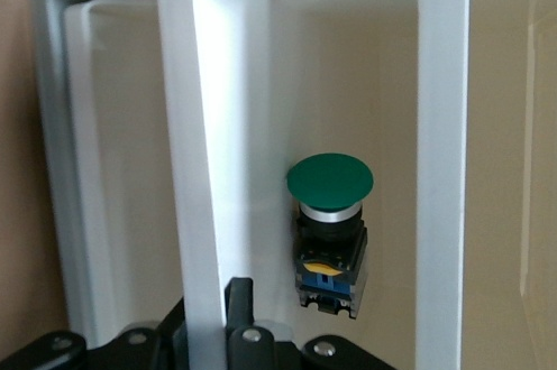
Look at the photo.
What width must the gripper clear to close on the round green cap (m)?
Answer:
about 0.039m
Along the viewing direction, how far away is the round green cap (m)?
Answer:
about 0.202m
